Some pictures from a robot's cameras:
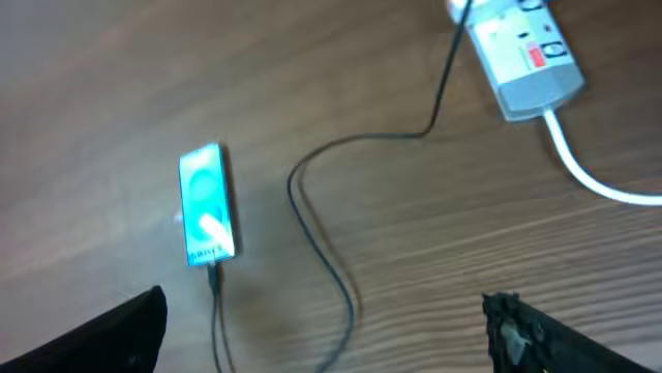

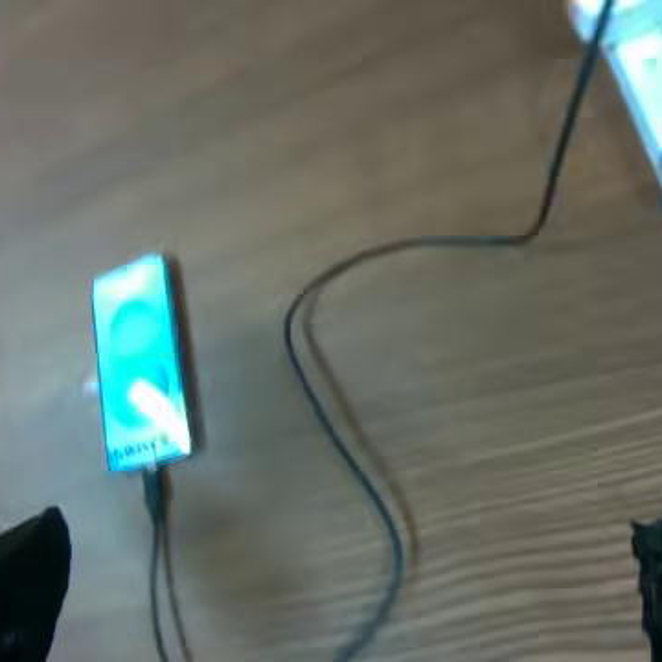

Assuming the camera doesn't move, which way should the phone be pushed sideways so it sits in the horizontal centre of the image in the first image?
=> right
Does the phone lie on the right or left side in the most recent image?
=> left
